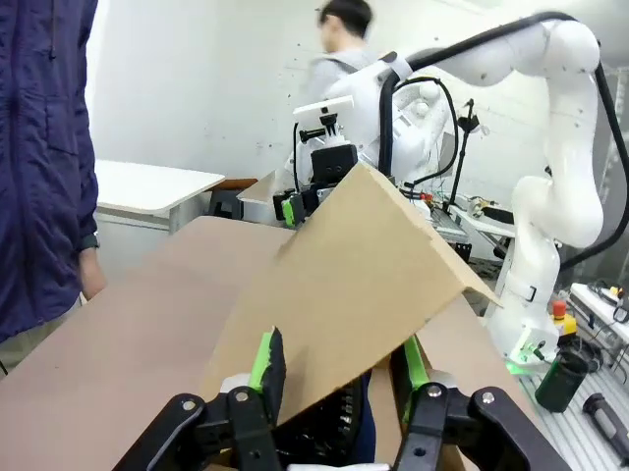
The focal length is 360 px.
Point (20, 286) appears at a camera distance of 0.3 metres.
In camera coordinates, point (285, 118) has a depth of 3.0 metres.
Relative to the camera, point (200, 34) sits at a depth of 2.4 metres.
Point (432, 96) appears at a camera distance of 1.6 metres.
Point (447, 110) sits 1.6 metres from the camera.
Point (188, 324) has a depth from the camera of 0.4 metres.
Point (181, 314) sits 0.4 metres from the camera.
